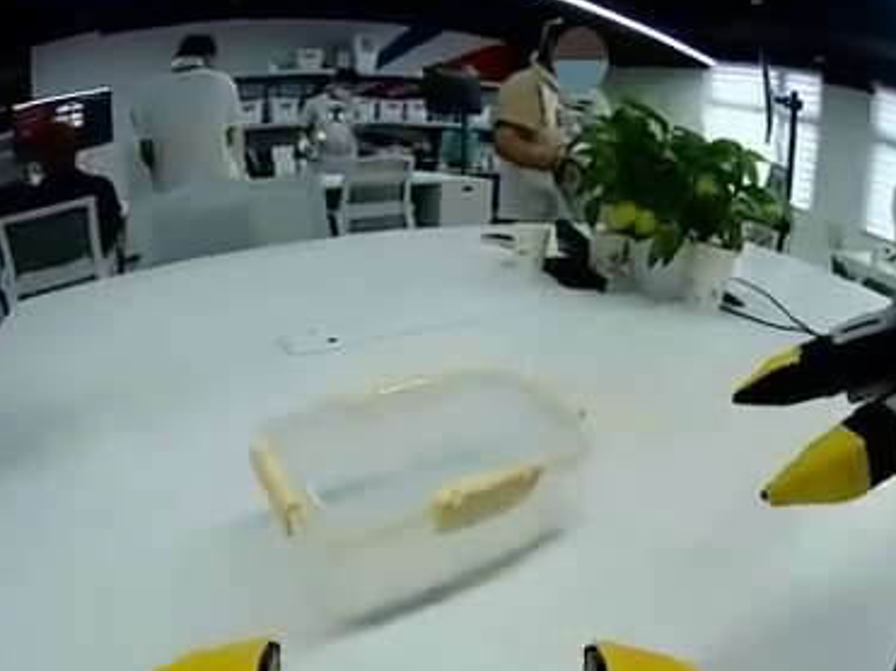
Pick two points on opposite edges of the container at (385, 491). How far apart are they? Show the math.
Physical size ≈ 12.9 cm
Opposite edges: (398, 386), (463, 583)
Size in the image = √((463 − 398)² + (583 − 386)²) = 207 px
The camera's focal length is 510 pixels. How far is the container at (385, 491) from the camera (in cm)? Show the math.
Distance from the camera = focal length × physical size / size in the image = 510 × 12.9 / 207 = 31.8 cm
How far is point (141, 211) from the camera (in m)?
0.910
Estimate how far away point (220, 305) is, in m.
0.687
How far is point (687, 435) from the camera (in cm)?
41.2
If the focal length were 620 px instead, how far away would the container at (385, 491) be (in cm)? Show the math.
Distance from the camera = focal length × physical size / size in the image = 620 × 12.9 / 207 = 38.6 cm
